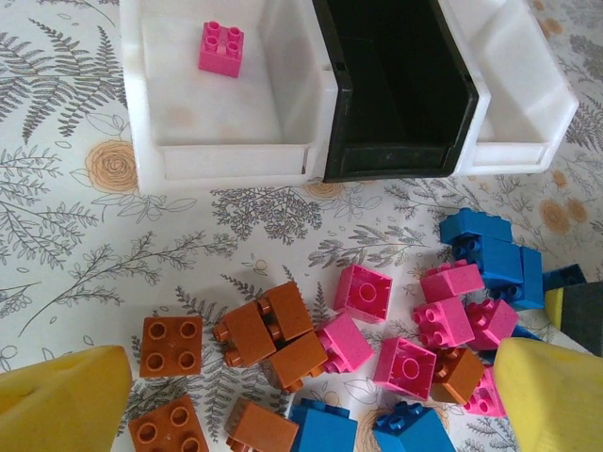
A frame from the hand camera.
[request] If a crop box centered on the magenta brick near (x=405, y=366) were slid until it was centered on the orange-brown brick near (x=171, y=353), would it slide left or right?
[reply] left
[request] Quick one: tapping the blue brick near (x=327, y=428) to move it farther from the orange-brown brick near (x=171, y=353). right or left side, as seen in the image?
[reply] left
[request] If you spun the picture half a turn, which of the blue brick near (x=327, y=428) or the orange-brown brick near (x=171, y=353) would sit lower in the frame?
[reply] the orange-brown brick
